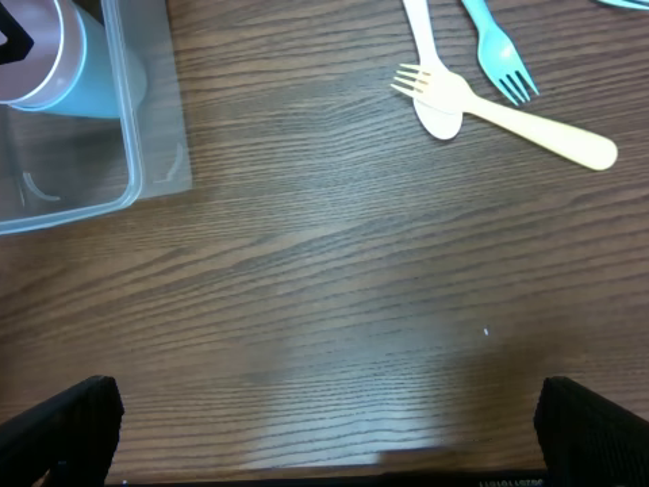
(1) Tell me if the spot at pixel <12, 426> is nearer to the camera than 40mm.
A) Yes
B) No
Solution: B
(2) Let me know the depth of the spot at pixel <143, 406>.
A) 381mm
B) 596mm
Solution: A
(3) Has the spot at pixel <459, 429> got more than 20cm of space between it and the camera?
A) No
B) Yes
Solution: B
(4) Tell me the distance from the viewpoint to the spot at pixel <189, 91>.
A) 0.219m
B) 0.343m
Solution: B
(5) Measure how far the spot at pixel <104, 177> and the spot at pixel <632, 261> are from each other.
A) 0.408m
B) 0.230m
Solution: A
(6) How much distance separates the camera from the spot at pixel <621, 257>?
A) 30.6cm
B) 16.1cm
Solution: A
